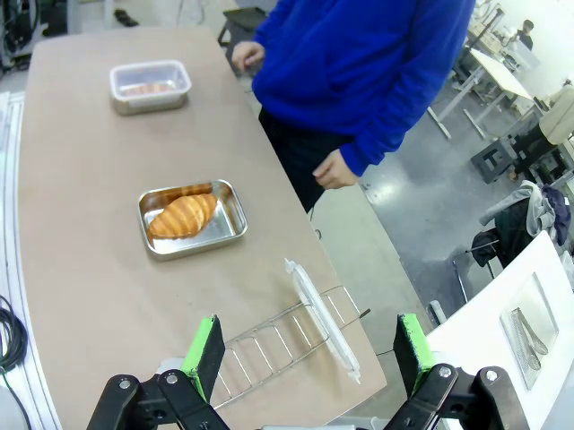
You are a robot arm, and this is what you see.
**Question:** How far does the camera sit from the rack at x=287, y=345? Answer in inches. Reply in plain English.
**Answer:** Along the camera's viewing axis, the rack at x=287, y=345 is 22.2 inches out.

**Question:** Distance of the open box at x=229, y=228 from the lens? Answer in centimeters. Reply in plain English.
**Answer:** The open box at x=229, y=228 has a depth from the camera of 63.6 centimeters.

